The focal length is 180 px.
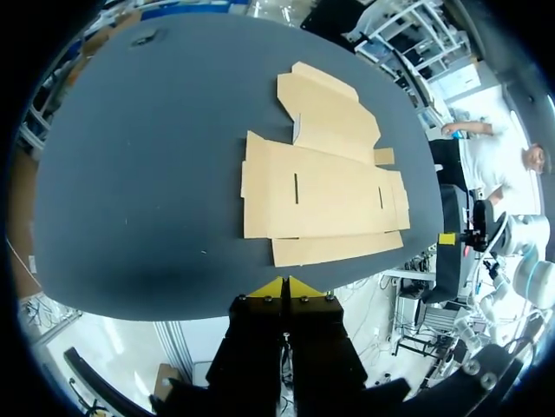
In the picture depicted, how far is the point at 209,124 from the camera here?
8.52 inches

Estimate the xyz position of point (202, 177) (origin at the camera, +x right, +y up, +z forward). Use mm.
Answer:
(-102, 46, 207)

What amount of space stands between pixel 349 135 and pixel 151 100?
361 mm

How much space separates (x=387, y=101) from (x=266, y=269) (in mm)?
617

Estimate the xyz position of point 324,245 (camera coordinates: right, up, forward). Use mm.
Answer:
(58, -46, 264)

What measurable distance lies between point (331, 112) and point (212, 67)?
0.24 m

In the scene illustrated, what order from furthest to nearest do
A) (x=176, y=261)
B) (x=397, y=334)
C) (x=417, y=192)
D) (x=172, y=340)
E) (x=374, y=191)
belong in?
(x=397, y=334), (x=172, y=340), (x=417, y=192), (x=374, y=191), (x=176, y=261)

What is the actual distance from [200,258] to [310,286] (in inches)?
6.16

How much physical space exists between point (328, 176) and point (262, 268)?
0.17 meters

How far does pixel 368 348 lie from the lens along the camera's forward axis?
1.26m

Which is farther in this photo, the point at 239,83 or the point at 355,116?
the point at 355,116

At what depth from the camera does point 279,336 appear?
0.205ft

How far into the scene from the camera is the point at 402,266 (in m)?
1.50

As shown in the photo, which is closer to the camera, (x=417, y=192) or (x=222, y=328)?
(x=417, y=192)

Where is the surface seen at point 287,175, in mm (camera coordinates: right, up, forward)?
(3, 56, 256)

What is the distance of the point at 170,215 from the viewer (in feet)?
0.61

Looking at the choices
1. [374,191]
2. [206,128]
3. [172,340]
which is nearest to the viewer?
[206,128]

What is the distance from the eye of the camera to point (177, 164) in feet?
0.64

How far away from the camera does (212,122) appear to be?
21.9 centimetres

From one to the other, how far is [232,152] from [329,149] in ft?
0.54

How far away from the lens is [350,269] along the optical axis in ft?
0.93

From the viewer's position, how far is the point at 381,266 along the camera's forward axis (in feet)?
1.05

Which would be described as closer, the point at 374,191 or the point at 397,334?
the point at 374,191
